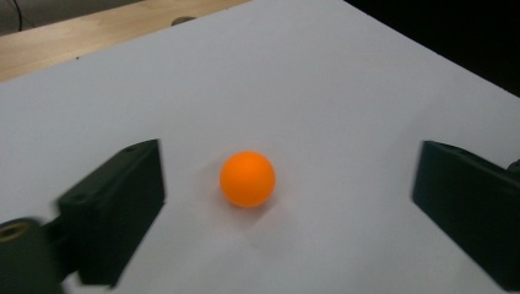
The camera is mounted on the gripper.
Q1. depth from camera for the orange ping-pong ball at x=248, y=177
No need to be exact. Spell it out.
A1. Eighteen centimetres

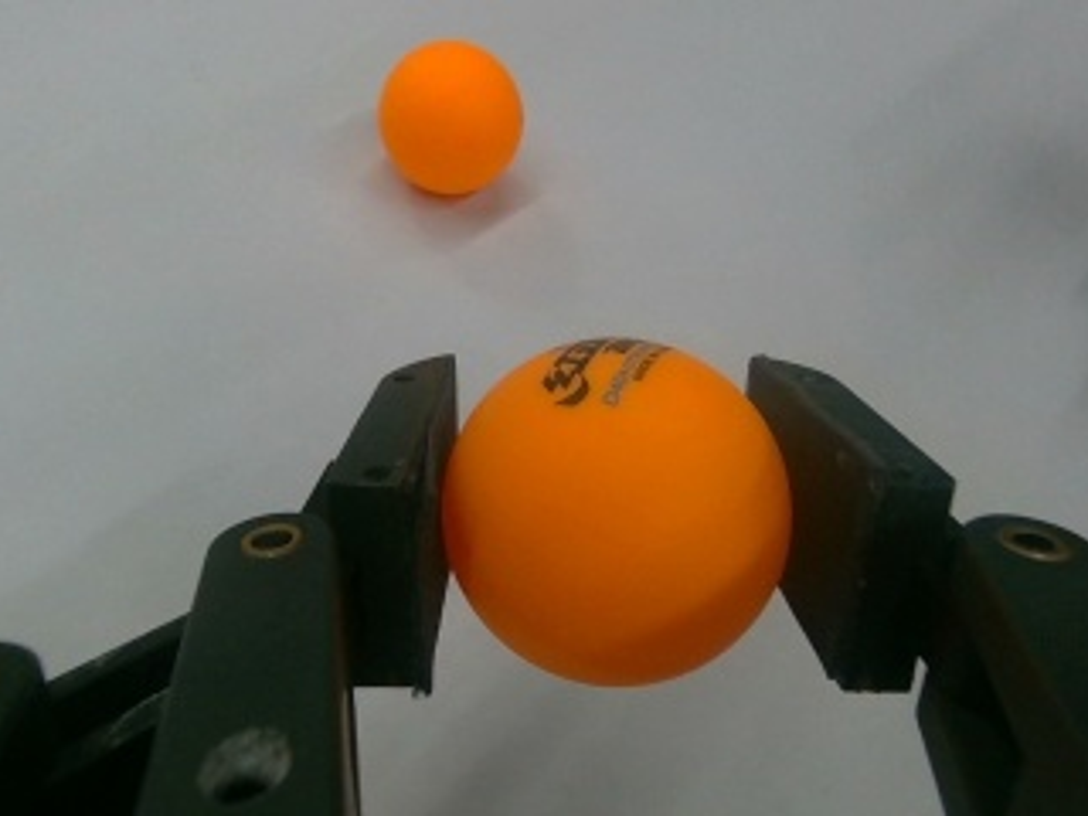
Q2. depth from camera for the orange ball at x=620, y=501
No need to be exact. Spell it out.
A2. Eight centimetres

